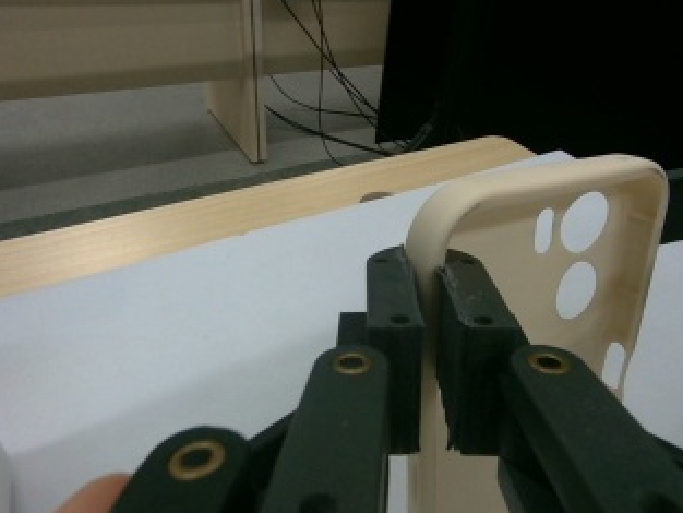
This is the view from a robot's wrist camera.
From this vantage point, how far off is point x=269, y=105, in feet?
7.2 feet
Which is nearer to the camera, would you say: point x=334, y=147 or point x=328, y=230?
point x=328, y=230
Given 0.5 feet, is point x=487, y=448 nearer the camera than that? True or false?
true
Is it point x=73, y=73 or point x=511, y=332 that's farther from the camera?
point x=73, y=73
